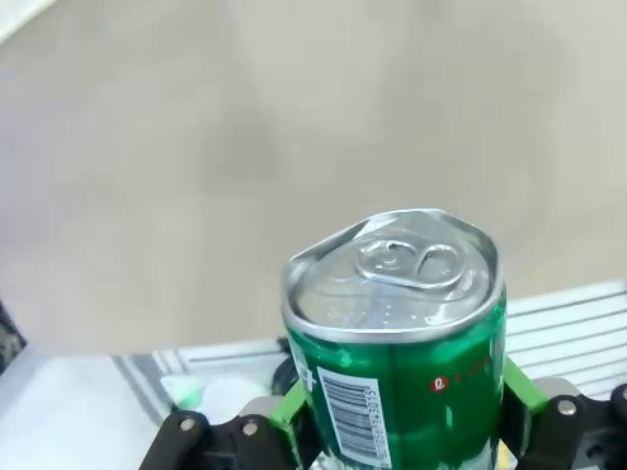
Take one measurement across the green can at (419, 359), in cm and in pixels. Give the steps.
Real size ~ 4.5 cm
Opposite edges: (293, 359), (501, 359)
Size in the image = 501 - 293 = 208 px
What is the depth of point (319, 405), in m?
0.096
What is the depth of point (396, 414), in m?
0.089
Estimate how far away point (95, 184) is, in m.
0.341
